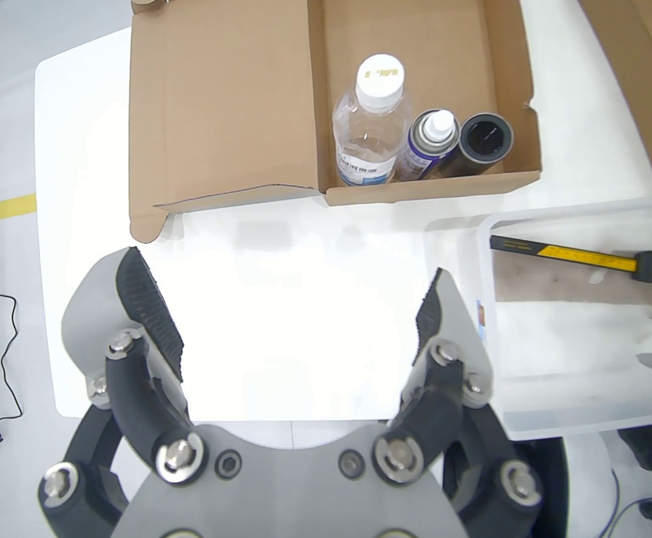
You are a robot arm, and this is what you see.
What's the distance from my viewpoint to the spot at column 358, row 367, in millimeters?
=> 370
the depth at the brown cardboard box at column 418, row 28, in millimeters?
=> 351
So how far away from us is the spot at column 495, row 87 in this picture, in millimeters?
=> 344
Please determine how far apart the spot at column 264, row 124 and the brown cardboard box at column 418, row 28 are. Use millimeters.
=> 233
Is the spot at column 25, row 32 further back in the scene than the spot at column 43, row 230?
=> Yes.
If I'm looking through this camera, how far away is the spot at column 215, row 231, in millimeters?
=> 384
